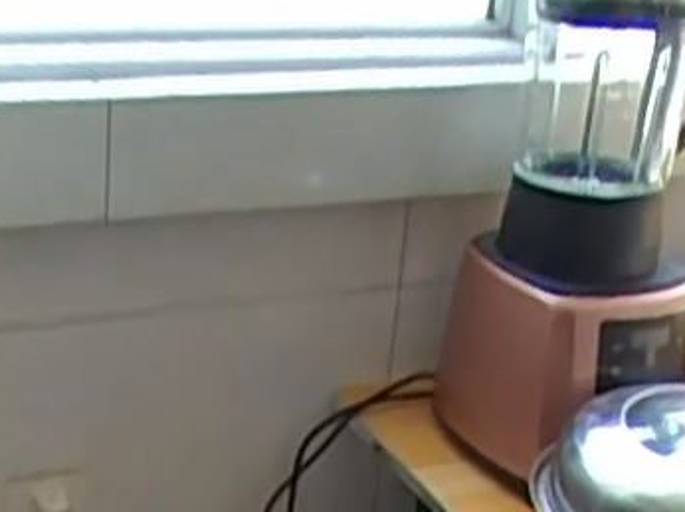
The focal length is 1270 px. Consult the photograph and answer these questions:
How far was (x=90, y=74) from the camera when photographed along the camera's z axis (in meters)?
1.130

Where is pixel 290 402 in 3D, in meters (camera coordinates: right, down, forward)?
(-0.057, 0.160, 1.384)

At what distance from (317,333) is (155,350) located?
185 millimetres

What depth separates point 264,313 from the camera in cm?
128.5

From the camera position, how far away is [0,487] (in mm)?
1278

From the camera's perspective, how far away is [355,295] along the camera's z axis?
132.8 cm

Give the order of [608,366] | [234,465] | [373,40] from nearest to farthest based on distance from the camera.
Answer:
[608,366], [373,40], [234,465]

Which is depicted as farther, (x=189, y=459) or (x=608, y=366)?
(x=189, y=459)

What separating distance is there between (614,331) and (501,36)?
0.340m

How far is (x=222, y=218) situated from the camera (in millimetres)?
1155

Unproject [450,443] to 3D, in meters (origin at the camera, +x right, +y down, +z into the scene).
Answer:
(0.106, 0.184, 1.247)

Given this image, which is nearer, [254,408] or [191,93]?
[191,93]

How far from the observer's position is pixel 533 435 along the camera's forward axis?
1225 mm

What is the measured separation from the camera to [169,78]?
1.137 metres

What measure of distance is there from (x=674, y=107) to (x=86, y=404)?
62.2cm

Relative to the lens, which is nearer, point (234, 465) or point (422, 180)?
point (422, 180)

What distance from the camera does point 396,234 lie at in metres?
1.288

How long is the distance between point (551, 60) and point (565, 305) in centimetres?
23.6

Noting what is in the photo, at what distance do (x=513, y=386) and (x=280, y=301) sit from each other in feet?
0.816

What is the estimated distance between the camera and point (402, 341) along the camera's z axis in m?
1.359

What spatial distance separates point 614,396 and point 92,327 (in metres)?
0.480

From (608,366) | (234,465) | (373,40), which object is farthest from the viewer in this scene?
(234,465)

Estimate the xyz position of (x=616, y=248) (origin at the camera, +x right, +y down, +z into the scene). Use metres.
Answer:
(0.236, -0.006, 1.121)
